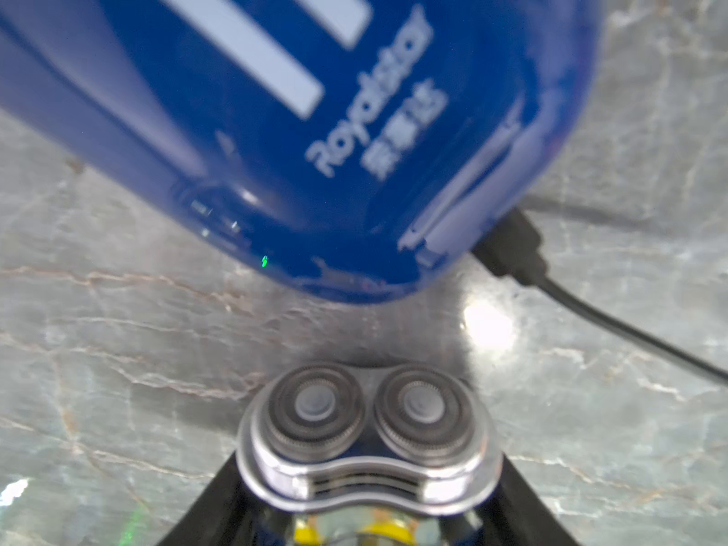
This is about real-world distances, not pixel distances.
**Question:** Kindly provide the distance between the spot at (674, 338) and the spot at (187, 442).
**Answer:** Close to 142 millimetres.

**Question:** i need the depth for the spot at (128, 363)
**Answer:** Roughly 83 millimetres.

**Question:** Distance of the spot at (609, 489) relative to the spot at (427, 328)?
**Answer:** About 94 millimetres.

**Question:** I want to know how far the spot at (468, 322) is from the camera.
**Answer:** It's 78 millimetres away.

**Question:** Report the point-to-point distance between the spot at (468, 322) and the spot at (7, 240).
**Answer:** Close to 109 millimetres.

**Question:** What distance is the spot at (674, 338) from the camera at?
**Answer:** 81 millimetres, roughly.

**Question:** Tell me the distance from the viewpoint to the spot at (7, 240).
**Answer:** 67 millimetres from the camera.

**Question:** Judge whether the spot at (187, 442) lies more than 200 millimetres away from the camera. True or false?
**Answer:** false

